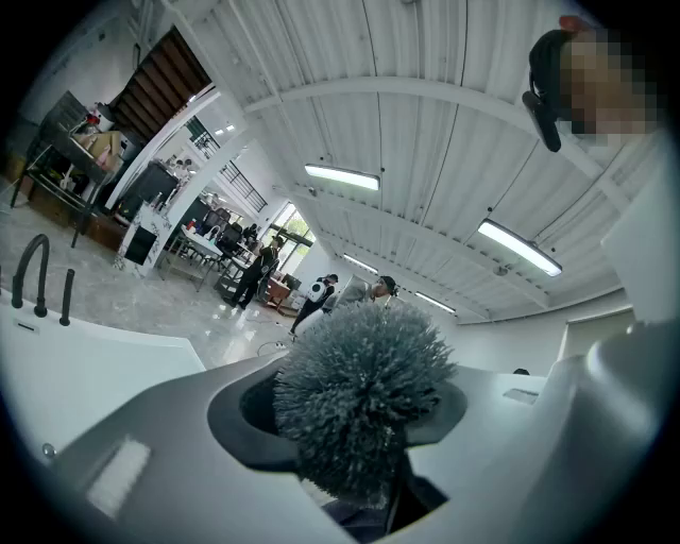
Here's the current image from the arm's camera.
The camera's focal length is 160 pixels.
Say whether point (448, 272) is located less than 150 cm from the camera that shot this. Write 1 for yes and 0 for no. 0
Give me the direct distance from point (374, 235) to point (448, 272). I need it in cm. approx. 180.6 cm
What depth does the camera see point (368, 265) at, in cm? approx. 462.9 cm
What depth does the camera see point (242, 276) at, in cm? approx. 290.3 cm
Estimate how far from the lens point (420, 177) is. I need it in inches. approx. 64.6 in
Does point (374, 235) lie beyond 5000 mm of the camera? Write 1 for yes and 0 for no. 0
